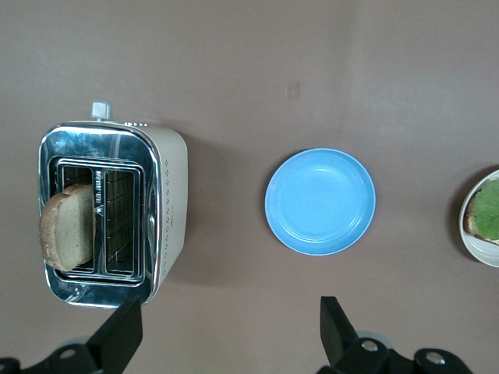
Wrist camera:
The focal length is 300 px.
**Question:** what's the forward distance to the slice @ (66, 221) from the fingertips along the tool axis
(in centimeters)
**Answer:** 19.6cm

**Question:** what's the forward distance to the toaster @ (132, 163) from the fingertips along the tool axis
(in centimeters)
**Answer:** 20.9cm

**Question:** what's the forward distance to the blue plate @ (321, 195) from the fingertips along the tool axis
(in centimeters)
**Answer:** 39.8cm

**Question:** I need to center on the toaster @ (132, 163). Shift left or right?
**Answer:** left

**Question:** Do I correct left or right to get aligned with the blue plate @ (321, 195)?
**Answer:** right

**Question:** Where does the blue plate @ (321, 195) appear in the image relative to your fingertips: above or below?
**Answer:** above

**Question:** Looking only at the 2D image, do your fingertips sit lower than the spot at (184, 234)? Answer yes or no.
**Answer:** yes

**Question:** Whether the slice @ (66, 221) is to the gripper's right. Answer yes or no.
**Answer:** no

